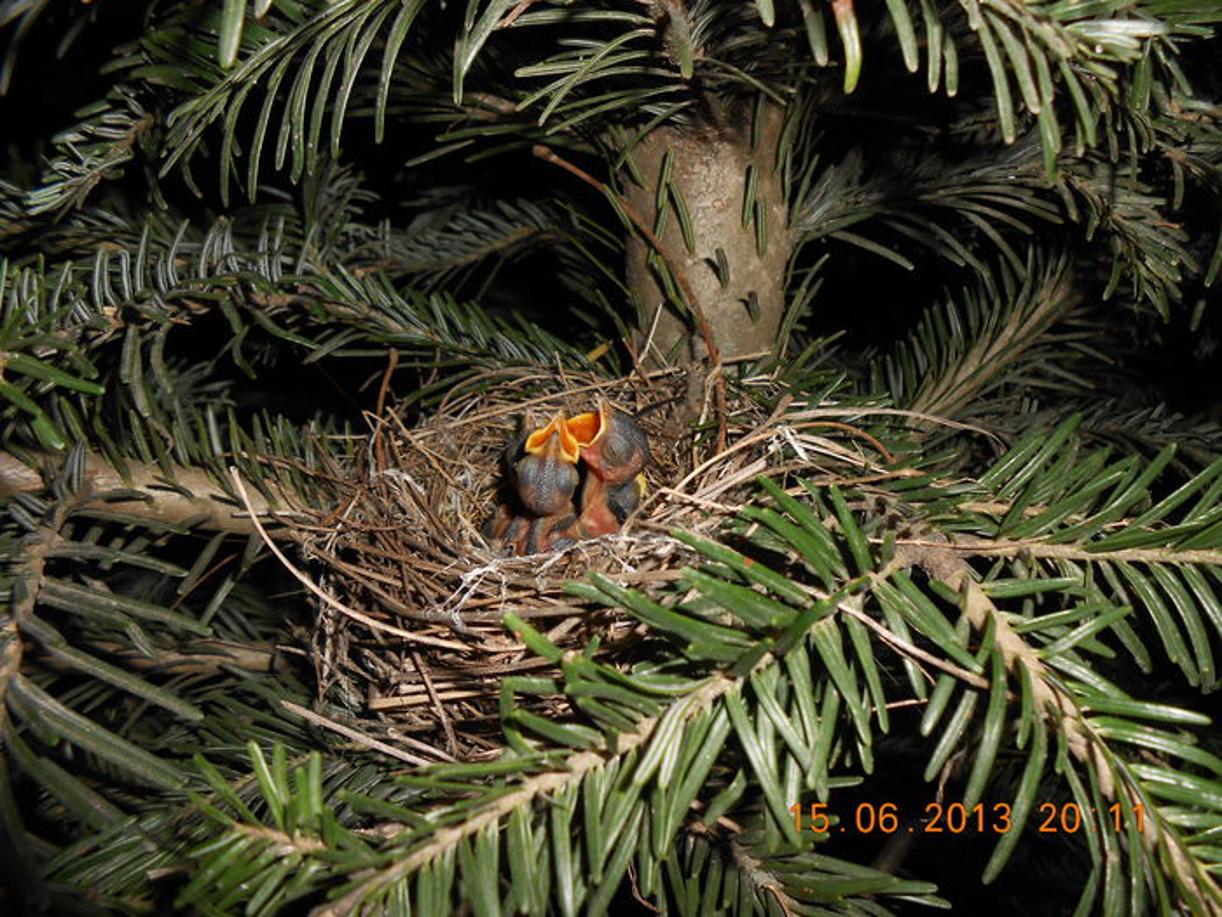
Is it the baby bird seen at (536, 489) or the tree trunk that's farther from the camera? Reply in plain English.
Out of the baby bird seen at (536, 489) and the tree trunk, the one further from the camera is the baby bird.
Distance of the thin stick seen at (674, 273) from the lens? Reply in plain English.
Seen from the camera, the thin stick seen at (674, 273) lies at a depth of 26.0 cm.
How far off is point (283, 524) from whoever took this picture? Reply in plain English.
The range from the camera to point (283, 524) is 26.0 cm.
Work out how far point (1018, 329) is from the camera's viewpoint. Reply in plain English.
The camera sees point (1018, 329) at a depth of 29.5 cm.
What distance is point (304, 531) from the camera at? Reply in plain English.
Point (304, 531) appears at a camera distance of 26.3 cm.
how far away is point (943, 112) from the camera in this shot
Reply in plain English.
From the lens, point (943, 112) is about 27.3 cm away.
